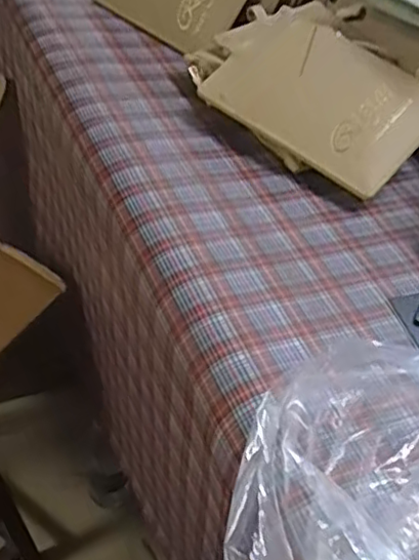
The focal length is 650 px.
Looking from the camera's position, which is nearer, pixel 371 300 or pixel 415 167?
pixel 371 300

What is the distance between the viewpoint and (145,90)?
385 mm

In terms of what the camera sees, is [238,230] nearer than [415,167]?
Yes

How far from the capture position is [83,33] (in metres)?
0.425

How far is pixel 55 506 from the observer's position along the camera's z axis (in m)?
0.981

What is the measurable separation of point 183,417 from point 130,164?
129mm

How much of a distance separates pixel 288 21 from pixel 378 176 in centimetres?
11.0

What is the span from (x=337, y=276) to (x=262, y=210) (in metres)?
0.051

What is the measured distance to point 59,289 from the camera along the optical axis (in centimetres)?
45.1

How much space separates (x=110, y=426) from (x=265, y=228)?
231mm

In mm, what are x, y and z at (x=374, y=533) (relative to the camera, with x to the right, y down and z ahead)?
(48, 74, 183)

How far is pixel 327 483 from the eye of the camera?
0.187 m

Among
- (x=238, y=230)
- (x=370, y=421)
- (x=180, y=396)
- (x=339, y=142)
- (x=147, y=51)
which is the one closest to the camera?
(x=370, y=421)

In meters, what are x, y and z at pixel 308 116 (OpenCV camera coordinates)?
(0.049, -0.080, 0.333)

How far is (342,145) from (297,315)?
10.8 centimetres

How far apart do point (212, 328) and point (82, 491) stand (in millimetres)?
843

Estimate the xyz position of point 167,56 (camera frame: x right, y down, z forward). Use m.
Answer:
(-0.026, -0.136, 0.417)

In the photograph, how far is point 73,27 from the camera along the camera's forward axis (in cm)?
42.9

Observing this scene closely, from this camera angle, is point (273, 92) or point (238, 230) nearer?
point (238, 230)

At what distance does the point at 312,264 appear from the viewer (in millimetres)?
290

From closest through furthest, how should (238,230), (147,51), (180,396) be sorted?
(180,396)
(238,230)
(147,51)

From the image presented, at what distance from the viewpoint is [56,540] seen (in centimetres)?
93.4

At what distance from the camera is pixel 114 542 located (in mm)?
919
